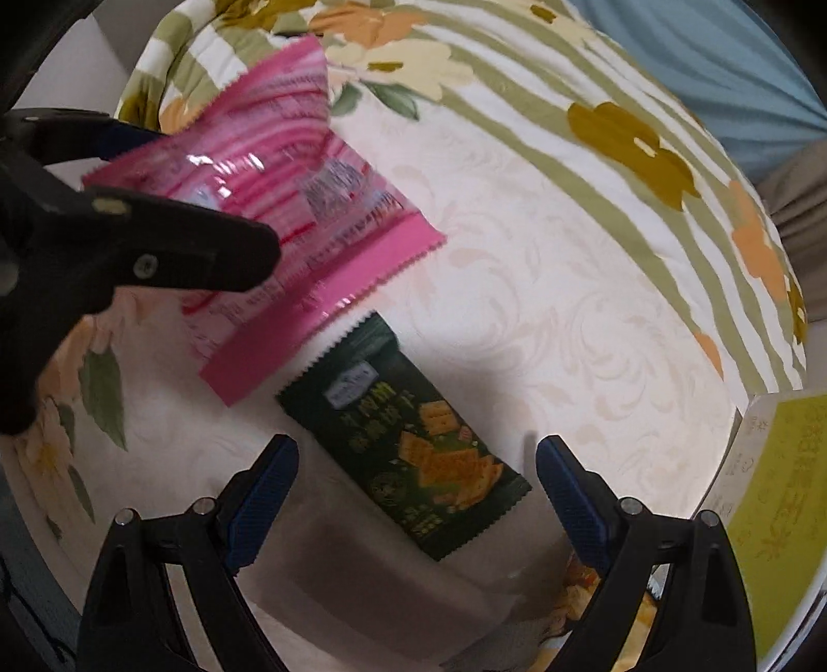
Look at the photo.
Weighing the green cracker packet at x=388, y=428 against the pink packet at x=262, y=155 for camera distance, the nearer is the pink packet.
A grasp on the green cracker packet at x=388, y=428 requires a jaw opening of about 4.6 cm.
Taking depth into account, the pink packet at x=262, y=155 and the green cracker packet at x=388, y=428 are 10.2 cm apart.
